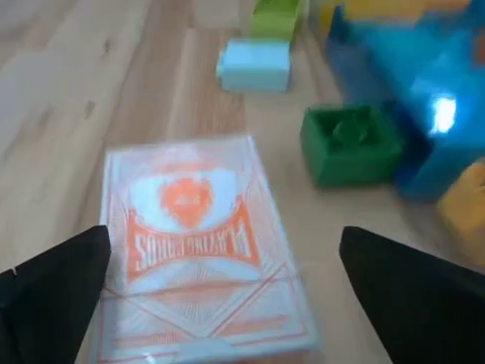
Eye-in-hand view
**How far does the small green brick at [351, 141] sit to either side of the jaws?
[1] right by 2.2 in
[2] left by 2.2 in**
1

**Estimate how much forward motion is left before the fingertips draw level with the small green brick at [351, 141].
[1] 3.6 in
[2] 1.7 in
[3] 7.9 in
[4] 17.0 in**
2

**To aim straight at the small green brick at [351, 141], how far up or down in the tool frame should the gripper travel?
[1] down by 1.0 in
[2] up by 1.0 in**
2

